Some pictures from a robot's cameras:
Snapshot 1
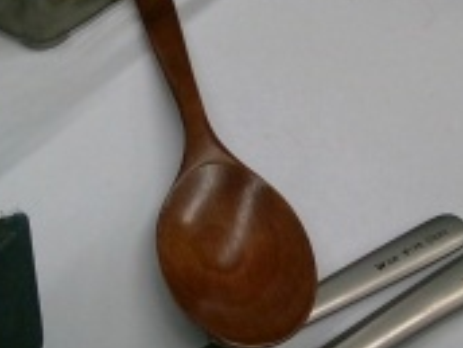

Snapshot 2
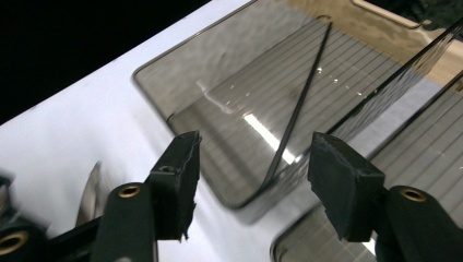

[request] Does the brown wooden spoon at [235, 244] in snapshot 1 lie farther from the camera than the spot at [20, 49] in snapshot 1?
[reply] no
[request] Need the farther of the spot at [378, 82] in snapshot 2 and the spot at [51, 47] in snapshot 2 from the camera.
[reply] spot at [51, 47] in snapshot 2
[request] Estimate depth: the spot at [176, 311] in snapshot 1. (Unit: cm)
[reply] 16.3
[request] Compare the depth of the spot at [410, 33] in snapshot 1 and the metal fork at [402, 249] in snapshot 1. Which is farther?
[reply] spot at [410, 33] in snapshot 1
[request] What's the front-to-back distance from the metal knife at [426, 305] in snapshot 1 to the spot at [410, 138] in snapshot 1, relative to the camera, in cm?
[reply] 5.3
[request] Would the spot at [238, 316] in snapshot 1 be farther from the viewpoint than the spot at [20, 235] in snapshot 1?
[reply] yes
